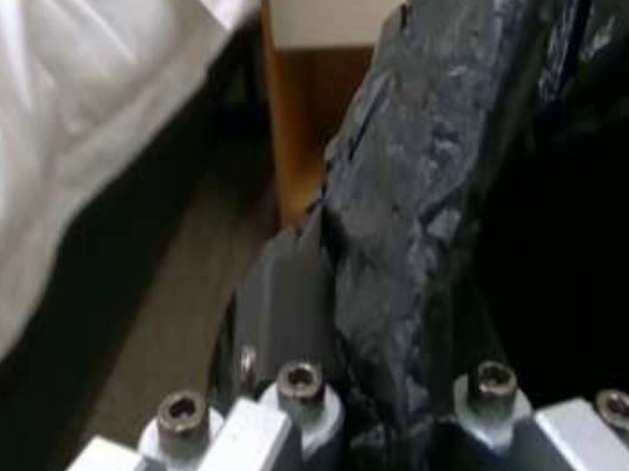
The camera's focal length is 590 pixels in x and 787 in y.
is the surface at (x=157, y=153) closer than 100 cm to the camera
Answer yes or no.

yes

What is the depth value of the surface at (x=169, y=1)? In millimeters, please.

557 mm

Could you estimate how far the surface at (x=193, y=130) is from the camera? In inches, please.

34.5 in

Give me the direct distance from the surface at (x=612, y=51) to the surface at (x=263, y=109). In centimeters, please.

121.1 cm

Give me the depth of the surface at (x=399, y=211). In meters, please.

0.104 m

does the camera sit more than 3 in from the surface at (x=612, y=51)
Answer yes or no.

yes

